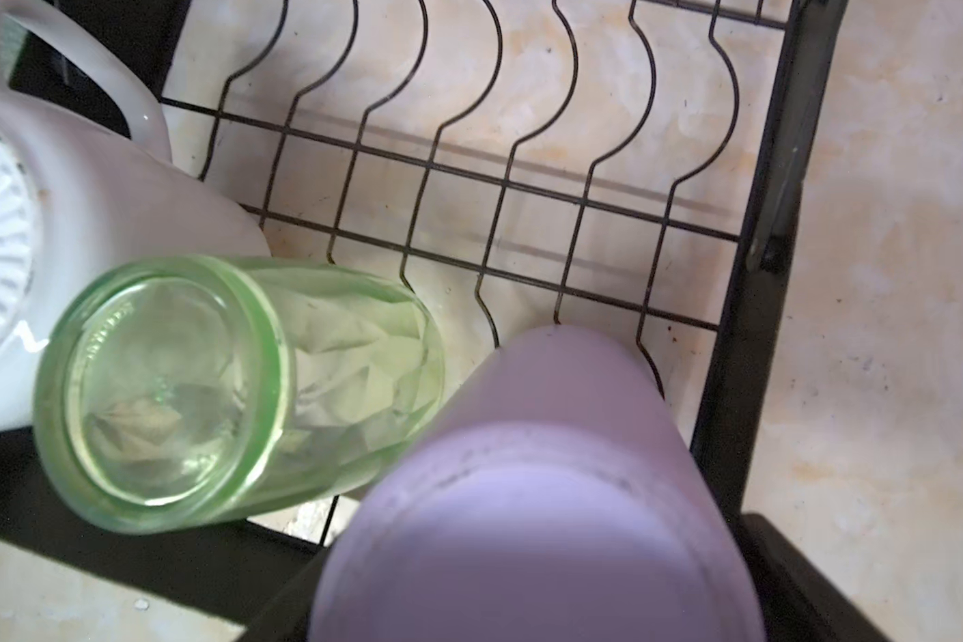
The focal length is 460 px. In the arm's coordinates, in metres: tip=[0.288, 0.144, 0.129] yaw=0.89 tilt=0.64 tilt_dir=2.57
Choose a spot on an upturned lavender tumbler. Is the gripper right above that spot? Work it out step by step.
Upturned lavender tumbler: at (544, 534)
Where the gripper would land: (570, 472)
Gap right in the image ≈ 0.001 m
Gap up in the image ≈ 0.015 m (measured parallel to the ground, though from here the point appears below the landing spot)
Image right, in the arm's axes = (cos(yaw), sin(yaw)) = (cos(0.89), sin(0.89)) = (0.629, 0.777)
Image up, in the arm's axes = (-sin(yaw), cos(yaw)) = (-0.777, 0.629)
Move = gap right × image right + gap up × image up = 0.001 × (0.629, 0.777) + 0.015 × (-0.777, 0.629) = (-0.011, 0.010) m
New position = tip + move = (0.288, 0.144) + (-0.011, 0.010) = (0.277, 0.154) m
Distance to move = √((-0.011)² + 0.010²) = 0.015 m
Lined up (within 0.02 m)? 0.015 < 0.02, so yes
